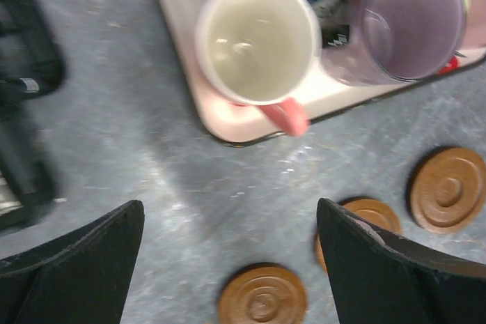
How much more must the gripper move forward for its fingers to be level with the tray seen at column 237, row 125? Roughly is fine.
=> 15 cm.
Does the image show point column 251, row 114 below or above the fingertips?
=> Above.
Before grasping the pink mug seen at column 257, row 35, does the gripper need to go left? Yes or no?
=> No.
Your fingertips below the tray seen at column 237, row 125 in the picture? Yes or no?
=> Yes.
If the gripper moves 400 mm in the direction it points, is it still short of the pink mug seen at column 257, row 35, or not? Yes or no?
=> No.
